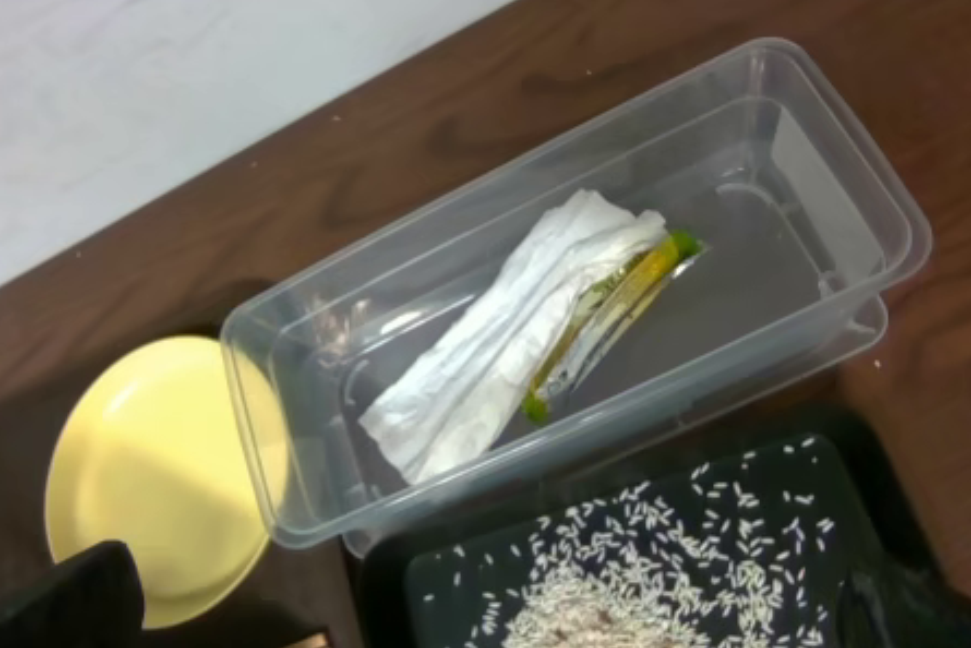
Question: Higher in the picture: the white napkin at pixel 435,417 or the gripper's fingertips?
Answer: the white napkin at pixel 435,417

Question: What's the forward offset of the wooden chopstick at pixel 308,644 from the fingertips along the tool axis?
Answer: 23.2 centimeters

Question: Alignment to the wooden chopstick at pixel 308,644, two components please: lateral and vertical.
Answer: 10.2 centimeters to the left, 25.9 centimeters down

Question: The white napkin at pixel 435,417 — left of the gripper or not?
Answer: yep

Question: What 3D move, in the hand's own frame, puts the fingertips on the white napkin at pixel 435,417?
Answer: 2.8 centimeters to the left, 13.5 centimeters down, 28.4 centimeters forward

